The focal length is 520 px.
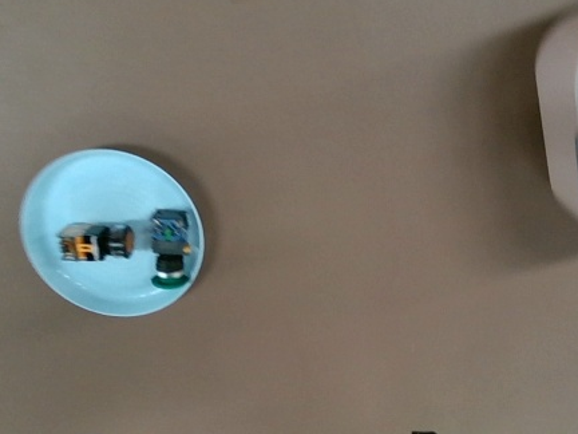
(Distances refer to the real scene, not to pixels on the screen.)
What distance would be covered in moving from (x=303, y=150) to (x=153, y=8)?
0.19 metres

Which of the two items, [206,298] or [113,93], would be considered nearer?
[113,93]

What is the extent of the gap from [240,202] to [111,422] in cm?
34.0

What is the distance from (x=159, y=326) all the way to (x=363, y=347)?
24.0cm

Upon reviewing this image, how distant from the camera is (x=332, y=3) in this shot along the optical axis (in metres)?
0.48

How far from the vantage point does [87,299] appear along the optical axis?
574 mm

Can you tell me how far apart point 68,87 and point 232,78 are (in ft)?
0.52

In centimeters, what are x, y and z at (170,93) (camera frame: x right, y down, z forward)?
(-11.5, -11.9, 50.9)

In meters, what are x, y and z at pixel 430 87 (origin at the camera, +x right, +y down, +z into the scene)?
(0.137, -0.125, 0.509)

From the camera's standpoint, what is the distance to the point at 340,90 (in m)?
0.51

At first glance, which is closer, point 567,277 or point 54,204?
point 54,204

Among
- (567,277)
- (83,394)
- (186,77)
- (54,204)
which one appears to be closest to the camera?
(186,77)

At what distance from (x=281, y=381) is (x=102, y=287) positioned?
0.24 m

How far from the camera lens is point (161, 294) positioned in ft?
1.88

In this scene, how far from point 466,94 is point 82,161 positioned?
0.39 meters

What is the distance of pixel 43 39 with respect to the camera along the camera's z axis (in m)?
0.49

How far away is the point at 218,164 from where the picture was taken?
0.53m

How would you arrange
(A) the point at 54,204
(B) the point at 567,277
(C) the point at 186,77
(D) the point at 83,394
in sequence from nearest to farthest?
(C) the point at 186,77, (A) the point at 54,204, (B) the point at 567,277, (D) the point at 83,394

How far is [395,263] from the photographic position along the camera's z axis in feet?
1.88

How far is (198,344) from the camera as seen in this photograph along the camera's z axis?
606 millimetres

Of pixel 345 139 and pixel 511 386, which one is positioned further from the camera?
pixel 511 386

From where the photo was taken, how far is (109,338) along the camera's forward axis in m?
0.60

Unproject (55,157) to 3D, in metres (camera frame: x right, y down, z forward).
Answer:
(-0.237, -0.060, 0.531)
